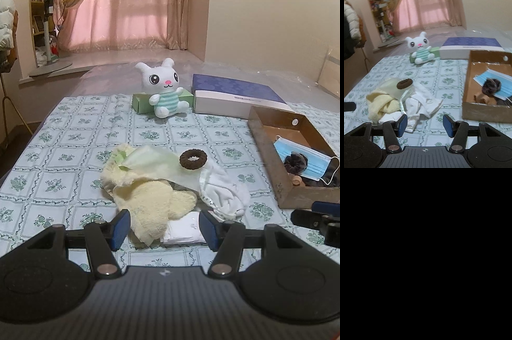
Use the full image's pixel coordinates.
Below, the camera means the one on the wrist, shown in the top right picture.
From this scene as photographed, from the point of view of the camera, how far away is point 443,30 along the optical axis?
147.7 centimetres

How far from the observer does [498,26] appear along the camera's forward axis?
3.359ft

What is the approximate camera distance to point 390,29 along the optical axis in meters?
1.972

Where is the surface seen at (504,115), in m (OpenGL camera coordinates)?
(0.187, -0.072, -0.204)

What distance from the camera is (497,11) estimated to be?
0.913 metres

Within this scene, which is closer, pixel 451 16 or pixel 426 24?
pixel 451 16

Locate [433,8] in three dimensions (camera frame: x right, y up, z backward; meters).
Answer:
(0.118, 1.447, -1.689)

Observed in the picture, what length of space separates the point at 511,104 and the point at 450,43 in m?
0.489

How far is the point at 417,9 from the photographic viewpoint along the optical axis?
5.720ft

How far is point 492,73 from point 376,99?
43.6 centimetres

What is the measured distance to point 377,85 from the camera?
50.7 cm

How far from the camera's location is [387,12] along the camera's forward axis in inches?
65.88

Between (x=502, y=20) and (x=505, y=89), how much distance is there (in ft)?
4.289

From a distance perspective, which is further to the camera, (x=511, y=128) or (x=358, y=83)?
(x=358, y=83)

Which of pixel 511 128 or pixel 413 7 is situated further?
pixel 413 7

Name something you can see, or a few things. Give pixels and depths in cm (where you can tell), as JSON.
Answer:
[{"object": "cardboard box", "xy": [496, 113], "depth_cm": 21.4}, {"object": "rack", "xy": [365, 56], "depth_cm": 146.3}, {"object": "white garment", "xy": [421, 105], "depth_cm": 29.5}, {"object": "brown hair ring", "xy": [405, 83]}, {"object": "white plush rabbit", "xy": [420, 49], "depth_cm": 56.2}, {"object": "yellow towel", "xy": [381, 105], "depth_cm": 30.1}]

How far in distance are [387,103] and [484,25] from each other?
139.7cm

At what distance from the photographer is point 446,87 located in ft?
1.285
